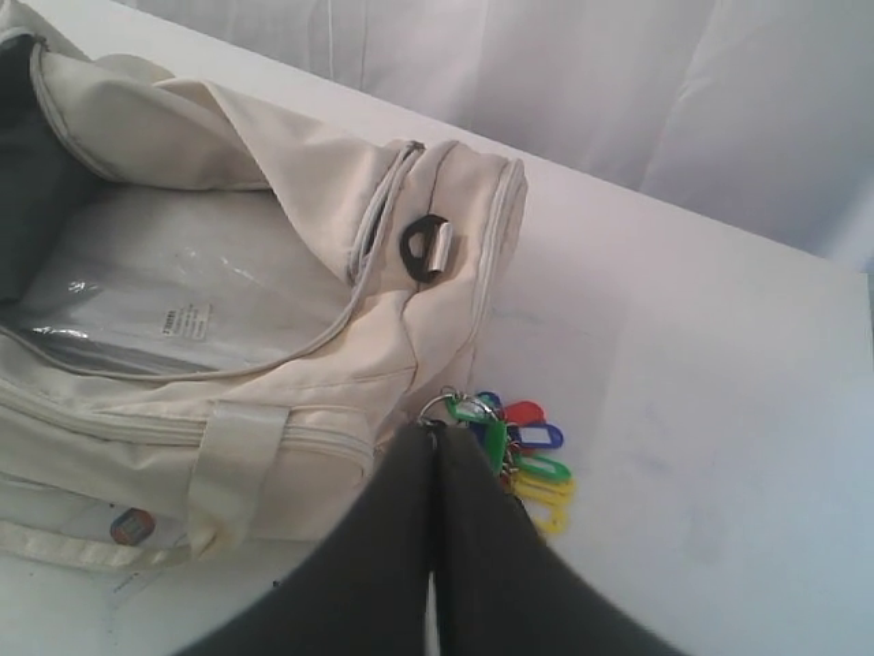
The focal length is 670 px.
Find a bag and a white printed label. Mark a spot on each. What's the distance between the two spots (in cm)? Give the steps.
Bag: pixel (262, 280), depth ≈ 52.1 cm
White printed label: pixel (186, 321), depth ≈ 47.6 cm
Gap in the image plane ≈ 5.2 cm
Depth gap = 52.1 − 47.6 = 4.5 cm
Distance = √(gap in the image plane² + depth gap²) = √(5.2² + 4.5²) = 6.9 cm
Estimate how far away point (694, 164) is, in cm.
80.8
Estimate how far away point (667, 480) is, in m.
0.543
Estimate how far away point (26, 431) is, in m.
0.366
